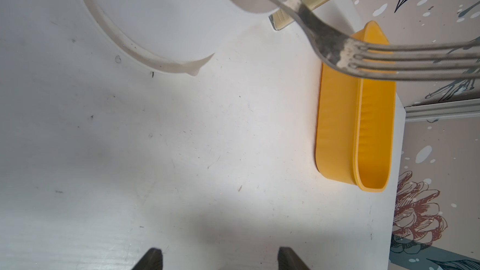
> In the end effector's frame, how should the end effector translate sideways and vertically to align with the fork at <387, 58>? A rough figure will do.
right: 8 centimeters, up: 9 centimeters
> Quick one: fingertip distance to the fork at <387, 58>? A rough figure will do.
12 centimeters
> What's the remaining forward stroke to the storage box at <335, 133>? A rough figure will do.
19 centimeters
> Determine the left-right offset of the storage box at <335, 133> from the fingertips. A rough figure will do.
right: 17 centimeters
